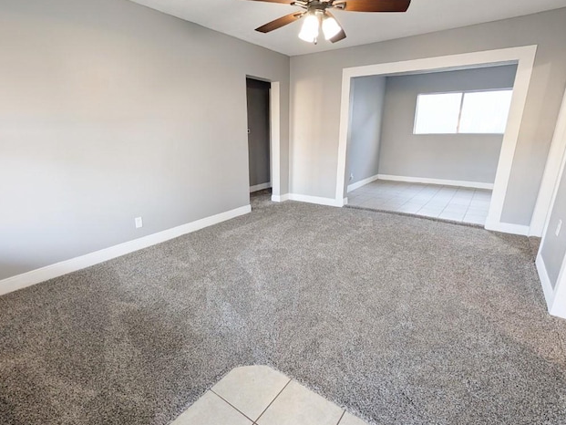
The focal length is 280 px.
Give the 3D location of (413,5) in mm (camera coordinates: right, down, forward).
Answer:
(1277, -2032, 2727)

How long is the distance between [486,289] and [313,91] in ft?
12.1

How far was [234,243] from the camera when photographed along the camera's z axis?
3.21 meters

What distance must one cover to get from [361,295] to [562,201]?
73.1 inches

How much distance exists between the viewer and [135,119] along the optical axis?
2814mm

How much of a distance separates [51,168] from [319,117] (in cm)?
366

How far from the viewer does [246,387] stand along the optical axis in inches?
55.8

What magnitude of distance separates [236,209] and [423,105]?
5.27 metres

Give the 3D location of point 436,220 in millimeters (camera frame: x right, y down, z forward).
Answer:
(2205, 111, 4008)

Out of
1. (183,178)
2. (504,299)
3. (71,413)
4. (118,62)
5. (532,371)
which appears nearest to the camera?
(71,413)

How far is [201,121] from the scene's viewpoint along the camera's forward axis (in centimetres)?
347

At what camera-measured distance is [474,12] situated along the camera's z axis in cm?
291

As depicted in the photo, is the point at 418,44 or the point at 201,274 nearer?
the point at 201,274

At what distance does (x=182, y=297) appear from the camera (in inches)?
85.4

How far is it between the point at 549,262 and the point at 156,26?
13.9ft

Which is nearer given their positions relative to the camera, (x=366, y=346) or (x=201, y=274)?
(x=366, y=346)

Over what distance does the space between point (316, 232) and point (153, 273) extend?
195 centimetres

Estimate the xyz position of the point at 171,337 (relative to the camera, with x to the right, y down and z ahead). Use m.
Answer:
(-0.70, 0.78, 1.74)

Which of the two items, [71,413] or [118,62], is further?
[118,62]

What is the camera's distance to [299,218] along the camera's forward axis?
13.5ft

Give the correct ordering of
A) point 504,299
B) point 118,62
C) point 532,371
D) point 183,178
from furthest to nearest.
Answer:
1. point 183,178
2. point 118,62
3. point 504,299
4. point 532,371

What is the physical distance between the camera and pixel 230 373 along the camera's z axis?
4.89ft

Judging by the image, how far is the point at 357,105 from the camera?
568 cm
